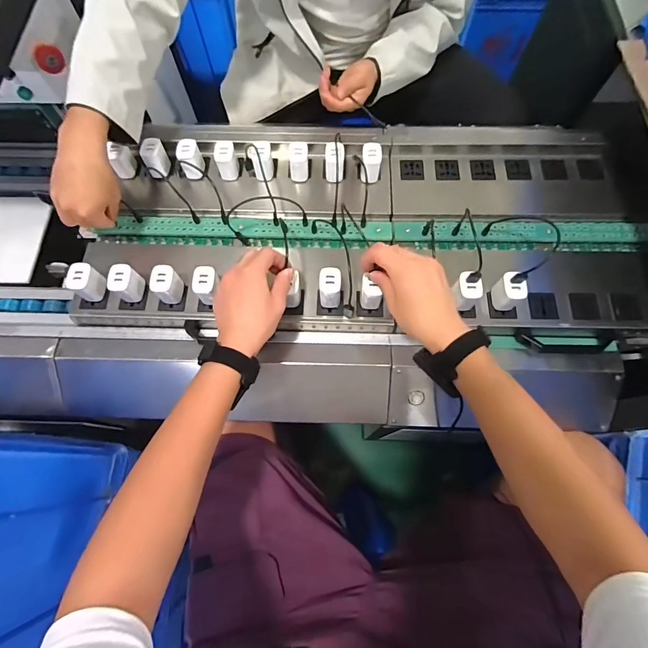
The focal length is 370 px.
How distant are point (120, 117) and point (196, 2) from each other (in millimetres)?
662

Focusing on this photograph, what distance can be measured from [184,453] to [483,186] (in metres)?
0.604

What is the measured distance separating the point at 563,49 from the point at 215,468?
98.0 cm

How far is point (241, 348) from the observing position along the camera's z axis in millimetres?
428

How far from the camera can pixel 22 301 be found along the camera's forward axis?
2.021 feet

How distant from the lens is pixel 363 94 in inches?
26.11

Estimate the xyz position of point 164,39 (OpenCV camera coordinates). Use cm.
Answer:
(-24.0, -42.8, 55.8)

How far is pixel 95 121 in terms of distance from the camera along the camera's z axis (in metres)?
0.487

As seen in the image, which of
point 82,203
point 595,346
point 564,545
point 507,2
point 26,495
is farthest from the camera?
point 507,2

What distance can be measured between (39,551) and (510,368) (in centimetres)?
65.5

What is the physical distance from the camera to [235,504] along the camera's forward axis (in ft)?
1.748

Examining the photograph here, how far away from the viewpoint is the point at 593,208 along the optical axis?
0.616m

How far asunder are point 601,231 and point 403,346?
36.8 centimetres

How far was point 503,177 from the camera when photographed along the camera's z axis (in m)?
0.632

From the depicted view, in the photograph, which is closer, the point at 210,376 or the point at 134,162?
the point at 210,376

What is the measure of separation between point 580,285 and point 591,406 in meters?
0.185

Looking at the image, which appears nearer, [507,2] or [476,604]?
[476,604]

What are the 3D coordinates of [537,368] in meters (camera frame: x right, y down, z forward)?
(0.319, 0.066, 0.556)

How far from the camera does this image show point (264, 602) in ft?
1.568

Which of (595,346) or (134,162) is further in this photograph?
(134,162)

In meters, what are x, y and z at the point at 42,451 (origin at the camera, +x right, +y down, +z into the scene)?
(-0.331, 0.150, 0.438)

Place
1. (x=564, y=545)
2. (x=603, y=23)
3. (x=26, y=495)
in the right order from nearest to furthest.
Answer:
1. (x=564, y=545)
2. (x=26, y=495)
3. (x=603, y=23)

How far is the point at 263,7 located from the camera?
63.0cm
